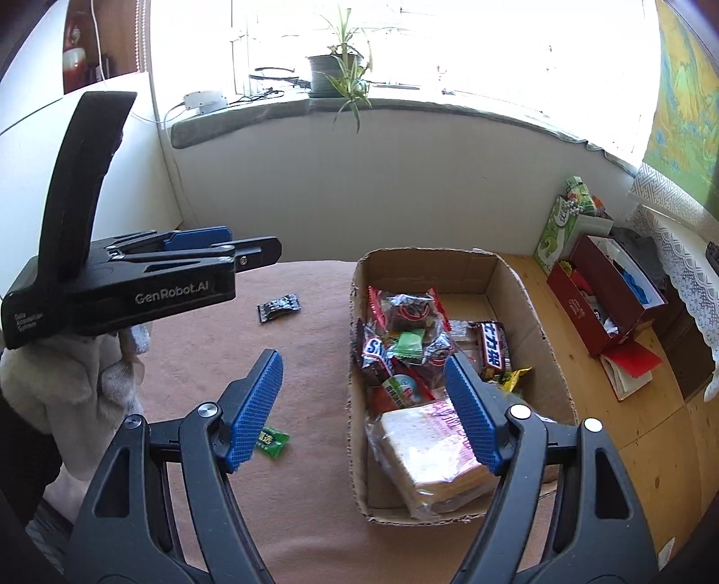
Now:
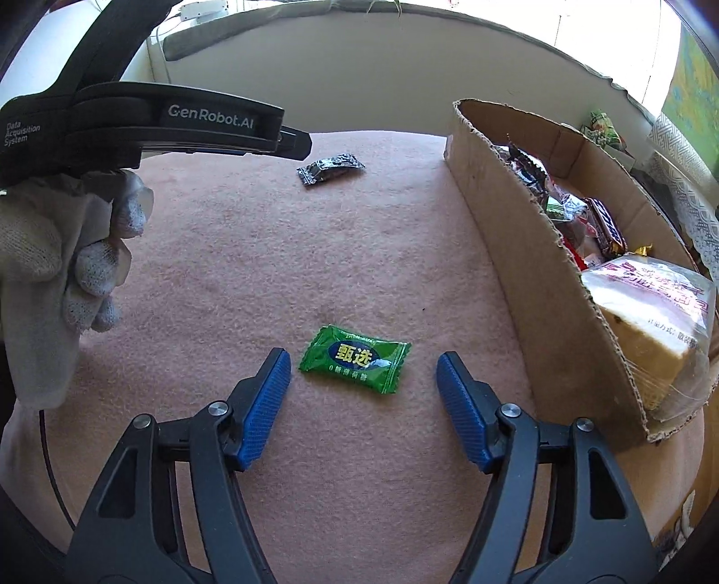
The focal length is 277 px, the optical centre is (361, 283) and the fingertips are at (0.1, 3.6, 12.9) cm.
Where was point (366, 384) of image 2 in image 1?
[267, 452]
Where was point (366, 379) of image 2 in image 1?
[267, 449]
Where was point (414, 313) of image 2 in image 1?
[302, 419]
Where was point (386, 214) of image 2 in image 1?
[304, 350]
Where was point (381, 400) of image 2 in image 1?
[274, 461]
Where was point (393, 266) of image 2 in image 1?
[298, 389]
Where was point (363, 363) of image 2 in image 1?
[267, 441]
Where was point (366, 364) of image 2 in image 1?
[268, 442]
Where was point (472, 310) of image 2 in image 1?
[337, 421]
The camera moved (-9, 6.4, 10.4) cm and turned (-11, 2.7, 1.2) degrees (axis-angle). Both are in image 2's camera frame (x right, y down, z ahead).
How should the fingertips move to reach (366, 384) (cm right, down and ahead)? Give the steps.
Same point in image 1: (267, 452)
Lens distortion: too large to triangulate
Depth ≈ 11.1 cm
Right of the camera ≈ 0.2 cm
Down from the camera ≈ 4.3 cm
Offset = (right, down, depth) - fingertips = (0.2, 4.3, 11.1) - (0.1, 3.6, 12.9) = (0.1, 0.7, -1.8) cm
Is that point where the fingertips would close? yes
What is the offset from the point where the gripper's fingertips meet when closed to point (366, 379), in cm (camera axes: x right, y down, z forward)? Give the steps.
Same point in image 1: (267, 449)
Lens distortion: too large to triangulate
Depth ≈ 11.1 cm
Right of the camera ≈ 0.2 cm
Down from the camera ≈ 4.0 cm
Offset = (right, down, depth) - fingertips = (0.2, 4.0, 11.1) - (0.1, 3.6, 12.9) = (0.1, 0.4, -1.8) cm
Is that point where the fingertips would close? yes
